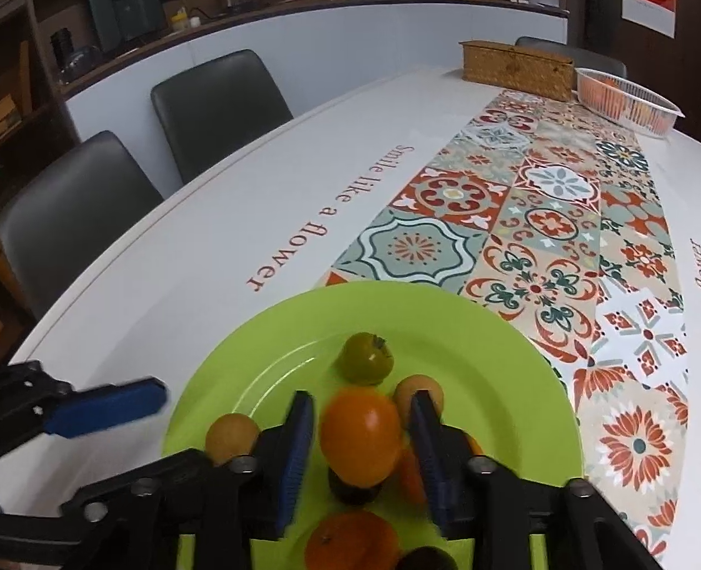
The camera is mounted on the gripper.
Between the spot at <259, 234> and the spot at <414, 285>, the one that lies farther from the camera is the spot at <259, 234>.
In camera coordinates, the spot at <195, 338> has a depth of 24 cm.
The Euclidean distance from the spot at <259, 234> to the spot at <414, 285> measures 17 cm.
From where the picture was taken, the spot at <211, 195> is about 39 cm away.
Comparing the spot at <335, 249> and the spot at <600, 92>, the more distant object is the spot at <600, 92>.
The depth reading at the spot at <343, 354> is 18 cm.
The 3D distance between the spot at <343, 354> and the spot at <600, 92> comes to 71 cm.
